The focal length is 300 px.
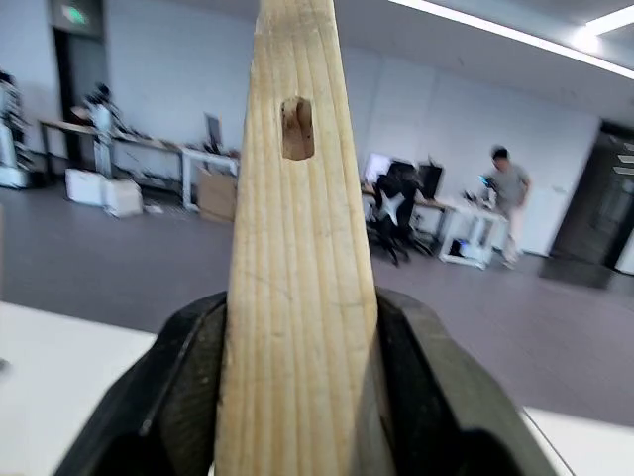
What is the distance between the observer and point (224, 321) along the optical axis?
0.262 feet

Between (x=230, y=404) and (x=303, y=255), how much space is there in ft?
0.134

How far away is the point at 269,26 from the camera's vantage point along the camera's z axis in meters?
0.116

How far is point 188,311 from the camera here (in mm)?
75

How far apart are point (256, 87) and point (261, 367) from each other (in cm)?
9.0

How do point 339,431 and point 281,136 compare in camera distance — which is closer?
point 339,431

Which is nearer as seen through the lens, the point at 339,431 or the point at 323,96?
the point at 339,431

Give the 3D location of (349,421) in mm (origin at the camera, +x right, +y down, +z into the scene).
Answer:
(8, 36, 68)

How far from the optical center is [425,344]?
63 mm

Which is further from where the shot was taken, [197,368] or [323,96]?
[323,96]

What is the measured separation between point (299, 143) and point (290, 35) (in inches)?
1.87

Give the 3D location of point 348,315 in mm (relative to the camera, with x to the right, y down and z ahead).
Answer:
(9, 14, 78)

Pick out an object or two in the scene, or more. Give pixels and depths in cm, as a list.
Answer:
- loose wooden leg (297,227): 8.7 cm

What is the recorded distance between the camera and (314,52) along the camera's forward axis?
111 mm

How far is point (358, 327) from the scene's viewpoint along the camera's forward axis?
77mm

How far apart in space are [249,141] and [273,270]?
0.153 feet

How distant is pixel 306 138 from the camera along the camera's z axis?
0.101 metres

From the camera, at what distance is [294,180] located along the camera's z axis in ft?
0.302
